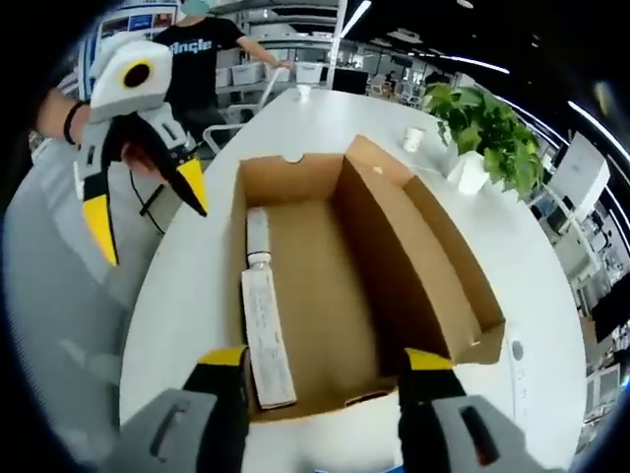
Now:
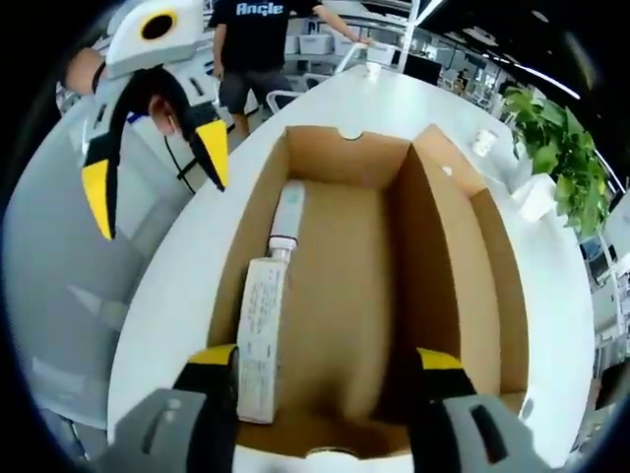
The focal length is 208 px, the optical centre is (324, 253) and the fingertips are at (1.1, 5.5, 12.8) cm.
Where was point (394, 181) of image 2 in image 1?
[336, 190]
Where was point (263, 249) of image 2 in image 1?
[245, 265]
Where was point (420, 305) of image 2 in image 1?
[384, 280]
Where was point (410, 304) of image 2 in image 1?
[376, 282]
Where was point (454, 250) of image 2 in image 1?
[397, 230]
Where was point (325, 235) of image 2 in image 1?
[291, 245]
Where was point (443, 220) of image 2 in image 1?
[385, 211]
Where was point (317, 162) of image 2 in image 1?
[270, 187]
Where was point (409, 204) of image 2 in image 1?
[353, 205]
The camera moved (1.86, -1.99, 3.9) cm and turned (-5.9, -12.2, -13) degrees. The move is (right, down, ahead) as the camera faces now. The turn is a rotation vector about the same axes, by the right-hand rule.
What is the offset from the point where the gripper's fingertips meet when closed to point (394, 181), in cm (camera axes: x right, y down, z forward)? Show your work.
Same point in image 1: (336, 190)
Lens distortion: small
With the camera's turn undone = (336, 190) rotated by (5.9, 12.2, 13) degrees = (401, 172)
Parallax in y = 172 - 181 = -9 px, too small to triangulate
Depth ≈ 26.1 cm
Right of the camera ≈ 9.6 cm
Down from the camera ≈ -9.8 cm
Offset = (right, down, depth) - fingertips = (9.6, -9.8, 26.1) - (1.1, 5.5, 12.8) = (8.5, -15.3, 13.3) cm
Between the fingers? no
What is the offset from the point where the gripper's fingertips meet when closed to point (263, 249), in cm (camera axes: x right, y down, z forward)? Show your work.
Same point in image 1: (245, 265)
Lens distortion: too large to triangulate
Depth ≈ 19.5 cm
Right of the camera ≈ -5.9 cm
Down from the camera ≈ -0.4 cm
Offset = (right, down, depth) - fingertips = (-5.9, -0.4, 19.5) - (1.1, 5.5, 12.8) = (-7.0, -5.9, 6.7) cm
Between the fingers? no
